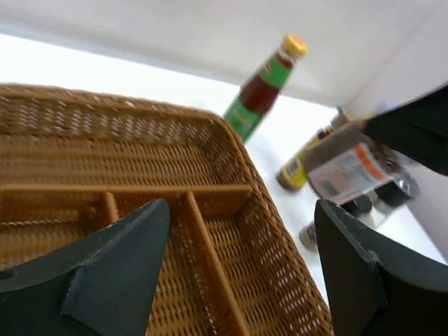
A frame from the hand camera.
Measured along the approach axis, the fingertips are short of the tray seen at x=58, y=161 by 167 mm.
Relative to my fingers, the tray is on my left.
